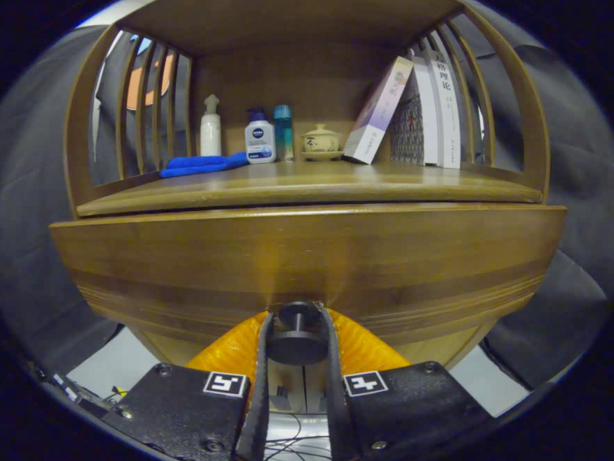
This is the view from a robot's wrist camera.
the drawer at [309, 257] vs the spot at pixel [166, 145] farther:
The spot at pixel [166, 145].
the spot at pixel [329, 291] vs the spot at pixel [290, 339] farther:
The spot at pixel [329, 291].
the spot at pixel [272, 260] vs the spot at pixel [347, 76] farther:
The spot at pixel [347, 76].
the spot at pixel [328, 151] vs the spot at pixel [315, 191] farther:
The spot at pixel [328, 151].
distance the drawer at [309, 257] to the spot at pixel [329, 291]:
0.036 metres.
measured distance the spot at pixel [347, 76] to the spot at pixel [290, 339]:
0.547 metres.
